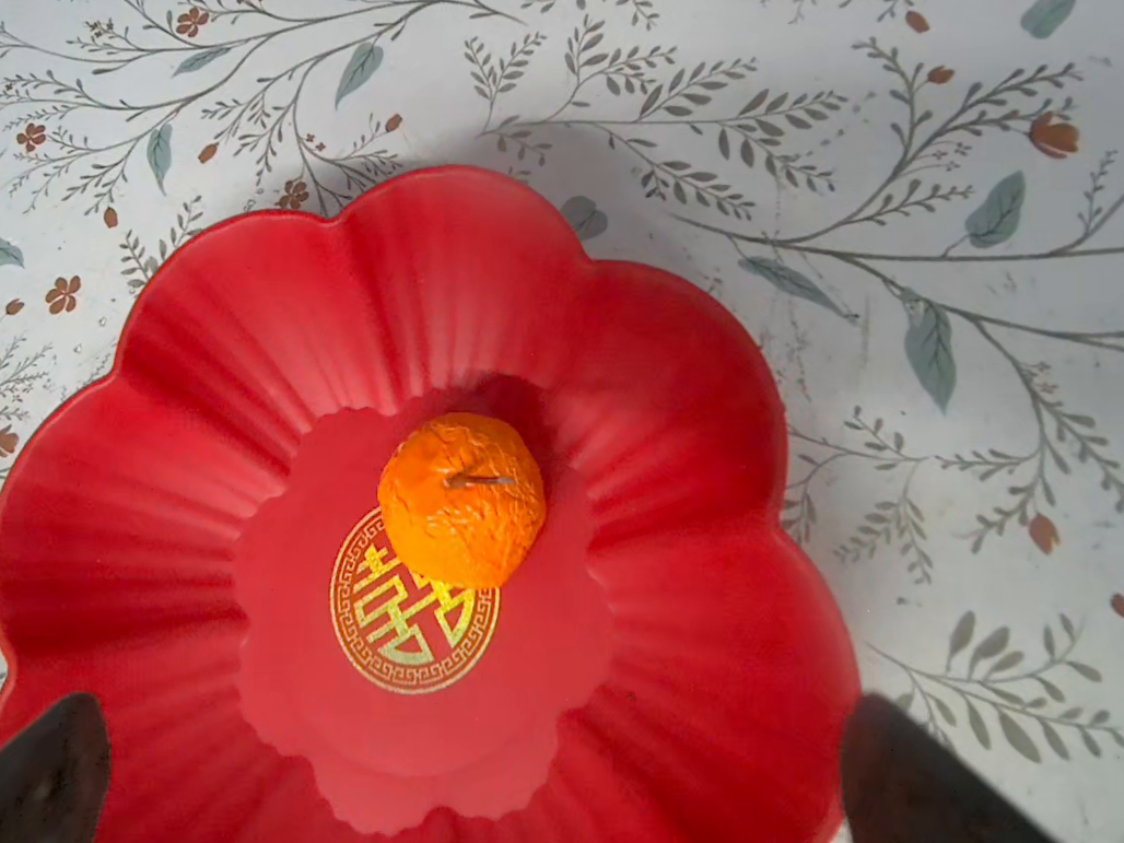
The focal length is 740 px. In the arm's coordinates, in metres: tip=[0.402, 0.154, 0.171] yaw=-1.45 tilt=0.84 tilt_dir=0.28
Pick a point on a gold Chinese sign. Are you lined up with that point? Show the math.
Gold Chinese sign: at (413, 621)
Where the gripper would land if it went straight down: (553, 662)
Offset right in the picture ~ -0.047 m
Offset up in the picture ~ 0.012 m
Picture right, in the arm's axes = (cos(yaw), sin(yaw)) = (cos(-1.45), sin(-1.45)) = (0.121, -0.993)
Picture up, in the arm's axes = (-sin(yaw), cos(yaw)) = (0.993, 0.121)
Move = offset right * picture right + offset up * picture up = -0.047 * (0.121, -0.993) + 0.012 * (0.993, 0.121) = (0.006, 0.048) m
New position = tip + move = (0.402, 0.154) + (0.006, 0.048) = (0.408, 0.202) m
Distance to move = sqrt(0.006**2 + 0.048**2) = 0.048 m
Lined up (within 0.02 m)? 0.048 >= 0.02, so no
